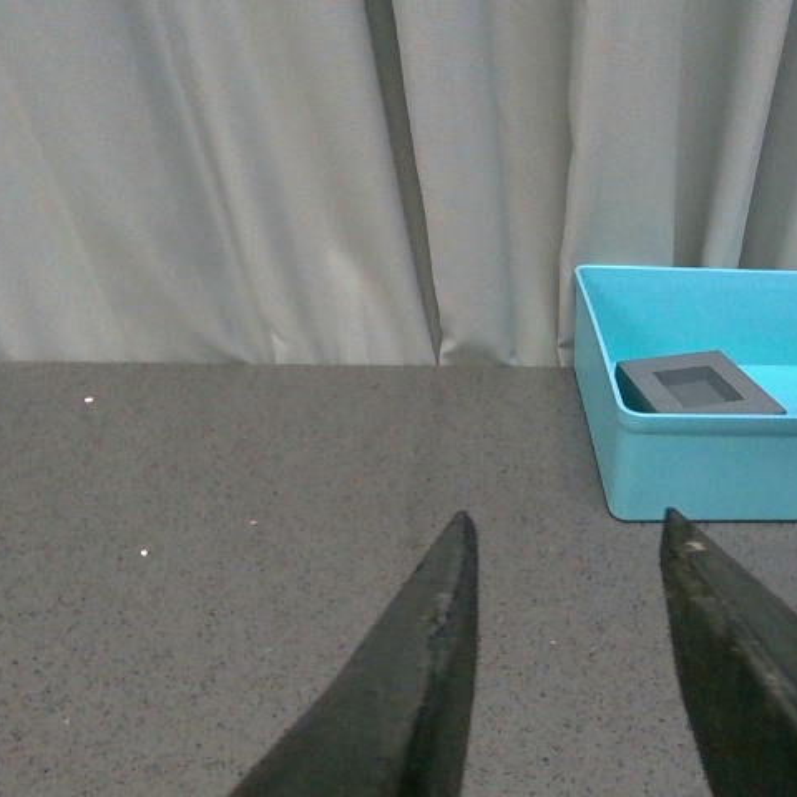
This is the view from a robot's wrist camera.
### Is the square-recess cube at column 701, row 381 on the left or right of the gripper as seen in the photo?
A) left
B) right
B)

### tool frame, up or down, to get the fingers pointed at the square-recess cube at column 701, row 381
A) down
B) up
A)

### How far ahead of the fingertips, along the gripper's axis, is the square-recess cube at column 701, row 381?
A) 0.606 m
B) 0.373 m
B)

